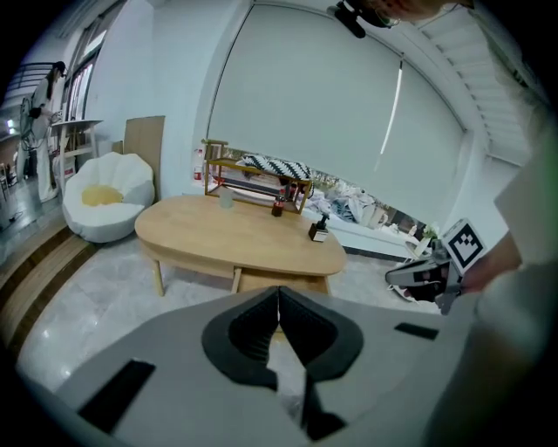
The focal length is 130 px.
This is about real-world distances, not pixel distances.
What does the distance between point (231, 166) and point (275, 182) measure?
0.645 metres

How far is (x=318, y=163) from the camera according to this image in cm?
118.0

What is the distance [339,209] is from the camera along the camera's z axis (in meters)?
1.355

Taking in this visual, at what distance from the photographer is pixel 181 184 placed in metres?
1.054

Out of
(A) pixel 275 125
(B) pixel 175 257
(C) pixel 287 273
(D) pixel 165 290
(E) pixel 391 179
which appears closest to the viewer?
(B) pixel 175 257

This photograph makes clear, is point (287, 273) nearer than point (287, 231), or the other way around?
point (287, 273)

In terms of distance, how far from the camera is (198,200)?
704 mm

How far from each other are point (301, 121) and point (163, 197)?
5.090ft

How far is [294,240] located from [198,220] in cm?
44.1

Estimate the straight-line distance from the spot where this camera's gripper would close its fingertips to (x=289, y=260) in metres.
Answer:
0.366

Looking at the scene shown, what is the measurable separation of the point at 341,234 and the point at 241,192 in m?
1.086

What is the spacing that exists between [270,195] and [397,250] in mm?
1884

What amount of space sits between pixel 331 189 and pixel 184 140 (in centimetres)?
162.8

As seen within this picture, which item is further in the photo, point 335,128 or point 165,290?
point 335,128

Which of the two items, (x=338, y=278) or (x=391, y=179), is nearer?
(x=338, y=278)

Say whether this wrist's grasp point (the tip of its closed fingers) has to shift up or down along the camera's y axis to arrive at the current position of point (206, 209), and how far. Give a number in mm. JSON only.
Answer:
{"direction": "up", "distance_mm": 125}

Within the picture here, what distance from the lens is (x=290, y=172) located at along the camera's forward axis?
73.5cm

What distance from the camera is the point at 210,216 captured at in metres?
0.588

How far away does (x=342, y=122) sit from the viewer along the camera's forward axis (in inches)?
38.91

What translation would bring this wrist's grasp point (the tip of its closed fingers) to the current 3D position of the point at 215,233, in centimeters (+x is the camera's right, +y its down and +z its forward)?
(-25.5, -1.1, 37.9)

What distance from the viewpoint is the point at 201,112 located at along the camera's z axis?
828 mm

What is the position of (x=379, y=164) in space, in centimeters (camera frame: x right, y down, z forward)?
(110.2, -63.4, 115.5)

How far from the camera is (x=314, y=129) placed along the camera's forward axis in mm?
1032

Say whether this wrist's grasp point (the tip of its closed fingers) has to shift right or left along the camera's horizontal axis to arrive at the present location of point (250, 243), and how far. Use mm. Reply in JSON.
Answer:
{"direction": "left", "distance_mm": 115}

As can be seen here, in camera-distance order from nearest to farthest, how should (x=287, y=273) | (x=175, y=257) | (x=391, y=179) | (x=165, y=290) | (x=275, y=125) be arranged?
(x=175, y=257), (x=287, y=273), (x=165, y=290), (x=275, y=125), (x=391, y=179)

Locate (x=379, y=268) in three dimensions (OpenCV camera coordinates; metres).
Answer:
(1.269, 0.575, 1.361)

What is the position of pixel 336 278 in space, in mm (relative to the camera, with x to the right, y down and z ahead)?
(515, 496, 1070)
